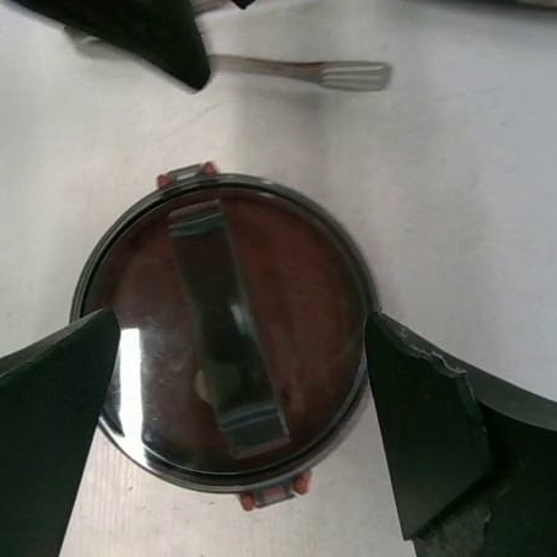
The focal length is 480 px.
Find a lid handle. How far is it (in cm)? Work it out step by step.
Pixel: (239, 385)
Endpoints: (188, 206), (259, 453)
Apparent span = sqrt((259 - 188)**2 + (453 - 206)**2) = 257 px
Real span ~ 10.7 cm
Distance from the camera = focal length * real span / apparent span = 480 * 10.7 / 257 = 20.0 cm
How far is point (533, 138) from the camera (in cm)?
40.0
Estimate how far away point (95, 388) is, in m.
0.130
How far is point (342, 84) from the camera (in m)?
0.409
